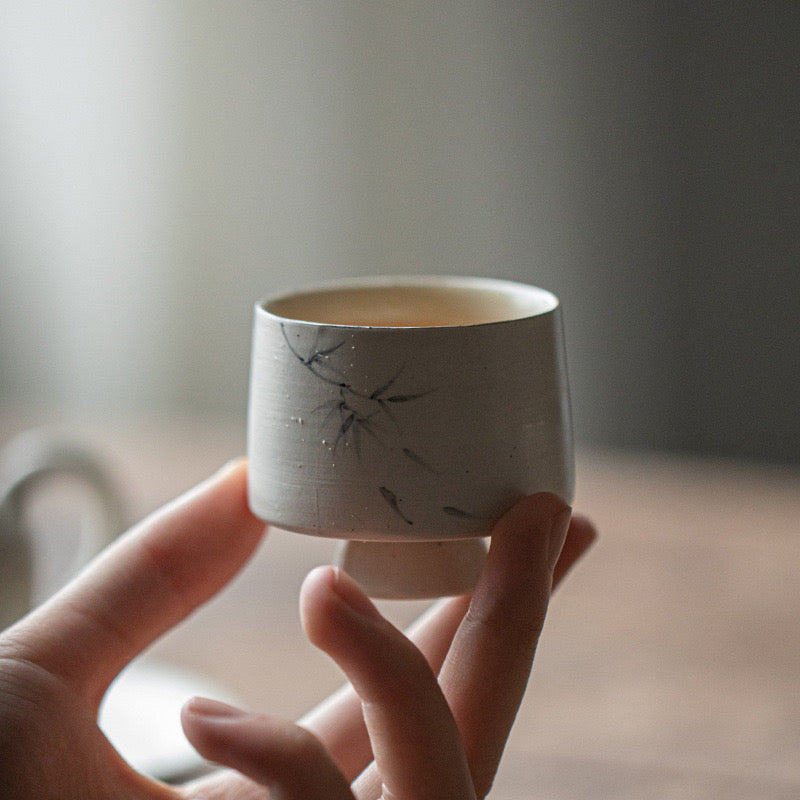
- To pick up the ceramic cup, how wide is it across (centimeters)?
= 6.2
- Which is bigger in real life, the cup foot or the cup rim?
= cup rim
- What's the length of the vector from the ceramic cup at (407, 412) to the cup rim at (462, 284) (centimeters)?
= 5.7
